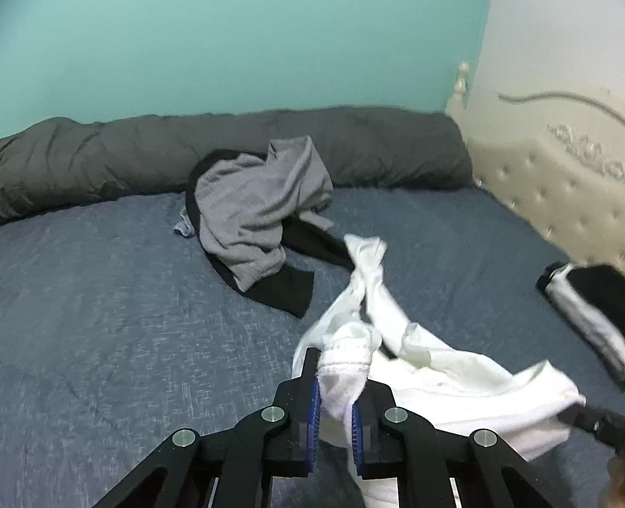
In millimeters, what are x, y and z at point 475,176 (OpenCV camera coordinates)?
(718, -361, 1134)

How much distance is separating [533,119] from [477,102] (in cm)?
30.7

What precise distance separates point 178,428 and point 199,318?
0.18 m

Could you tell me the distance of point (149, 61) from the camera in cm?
74.5

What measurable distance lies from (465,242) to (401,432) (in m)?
0.80

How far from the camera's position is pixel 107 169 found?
0.62 meters

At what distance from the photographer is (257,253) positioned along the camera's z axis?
511mm

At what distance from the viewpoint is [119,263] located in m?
0.49

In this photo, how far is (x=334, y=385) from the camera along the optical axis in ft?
0.30

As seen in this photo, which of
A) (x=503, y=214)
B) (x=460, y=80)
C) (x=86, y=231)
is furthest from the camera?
(x=460, y=80)

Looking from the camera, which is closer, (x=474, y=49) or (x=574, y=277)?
(x=574, y=277)

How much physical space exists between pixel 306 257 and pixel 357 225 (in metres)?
0.21

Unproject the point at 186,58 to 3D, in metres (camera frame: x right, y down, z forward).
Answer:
(-0.453, -0.701, 0.794)

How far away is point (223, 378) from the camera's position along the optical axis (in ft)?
1.13

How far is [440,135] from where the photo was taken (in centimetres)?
96.5

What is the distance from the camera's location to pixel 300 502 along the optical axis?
0.748 ft

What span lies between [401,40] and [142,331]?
1.34 m

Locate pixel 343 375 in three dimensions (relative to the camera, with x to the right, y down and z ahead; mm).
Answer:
(10, 41, 92)

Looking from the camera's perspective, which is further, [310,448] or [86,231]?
[86,231]

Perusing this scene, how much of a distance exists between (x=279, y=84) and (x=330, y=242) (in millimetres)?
740

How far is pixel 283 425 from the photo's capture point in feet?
0.23

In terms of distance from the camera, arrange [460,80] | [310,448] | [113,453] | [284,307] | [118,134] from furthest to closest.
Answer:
[460,80] → [118,134] → [284,307] → [113,453] → [310,448]

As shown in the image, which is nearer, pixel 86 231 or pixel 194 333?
pixel 194 333
